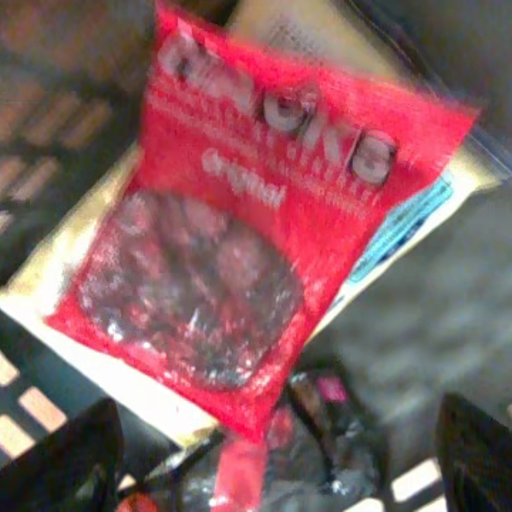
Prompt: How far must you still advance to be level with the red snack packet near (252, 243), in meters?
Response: 0.087 m

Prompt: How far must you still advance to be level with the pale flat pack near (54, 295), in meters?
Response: 0.121 m

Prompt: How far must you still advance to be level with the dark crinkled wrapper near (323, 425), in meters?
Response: 0.114 m

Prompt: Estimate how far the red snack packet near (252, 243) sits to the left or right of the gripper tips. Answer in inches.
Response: left by 0.4 in

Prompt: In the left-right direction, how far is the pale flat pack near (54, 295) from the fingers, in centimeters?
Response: left by 11.0 cm

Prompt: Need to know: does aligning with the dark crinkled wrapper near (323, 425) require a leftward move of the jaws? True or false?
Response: false

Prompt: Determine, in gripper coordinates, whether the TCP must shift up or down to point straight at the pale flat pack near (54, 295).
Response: down

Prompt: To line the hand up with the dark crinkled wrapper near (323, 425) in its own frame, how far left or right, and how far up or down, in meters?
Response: right by 0.023 m, down by 0.121 m

